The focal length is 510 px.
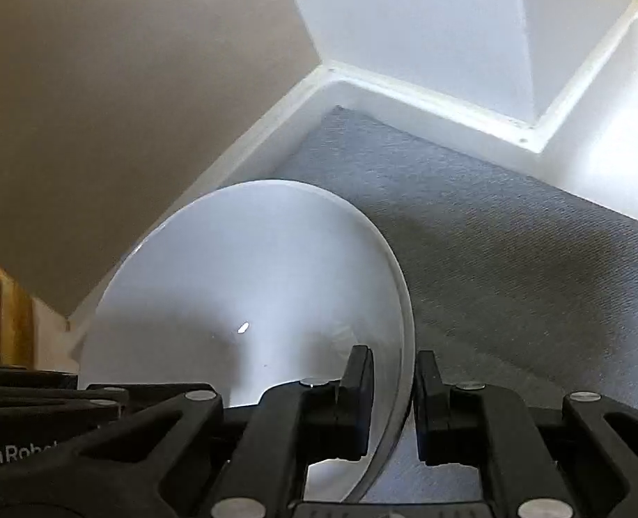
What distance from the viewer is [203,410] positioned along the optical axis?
8.7 centimetres

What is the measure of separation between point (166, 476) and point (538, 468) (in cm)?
5.1

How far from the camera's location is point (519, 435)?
7.4 cm

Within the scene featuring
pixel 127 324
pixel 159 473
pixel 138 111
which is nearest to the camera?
pixel 159 473

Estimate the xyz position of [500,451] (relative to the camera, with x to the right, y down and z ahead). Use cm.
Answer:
(2.6, 2.9, 6.9)

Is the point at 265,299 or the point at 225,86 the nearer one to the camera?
the point at 265,299

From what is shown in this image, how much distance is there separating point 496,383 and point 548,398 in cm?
2.4

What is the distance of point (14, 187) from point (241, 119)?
0.444 ft

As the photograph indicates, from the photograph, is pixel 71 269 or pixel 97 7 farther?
pixel 71 269

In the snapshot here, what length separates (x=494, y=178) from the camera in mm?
246

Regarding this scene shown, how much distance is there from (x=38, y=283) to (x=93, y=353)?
102 millimetres

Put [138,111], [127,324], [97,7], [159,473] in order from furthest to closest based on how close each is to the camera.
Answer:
[138,111] > [97,7] > [127,324] > [159,473]

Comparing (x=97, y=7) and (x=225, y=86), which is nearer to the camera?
(x=97, y=7)

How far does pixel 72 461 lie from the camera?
0.217ft

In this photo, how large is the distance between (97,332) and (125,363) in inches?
0.58

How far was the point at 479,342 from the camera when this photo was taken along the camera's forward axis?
222 millimetres

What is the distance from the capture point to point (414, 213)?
0.859 feet

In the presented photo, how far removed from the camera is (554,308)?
214mm

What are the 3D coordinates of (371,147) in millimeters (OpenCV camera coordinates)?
(29, -63, 287)

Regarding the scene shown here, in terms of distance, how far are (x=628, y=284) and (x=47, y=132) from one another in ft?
0.906

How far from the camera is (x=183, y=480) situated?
2.76 inches

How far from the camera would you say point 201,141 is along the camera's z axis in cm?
28.0

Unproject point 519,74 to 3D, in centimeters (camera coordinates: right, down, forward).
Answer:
(8.6, -8.1, 20.3)
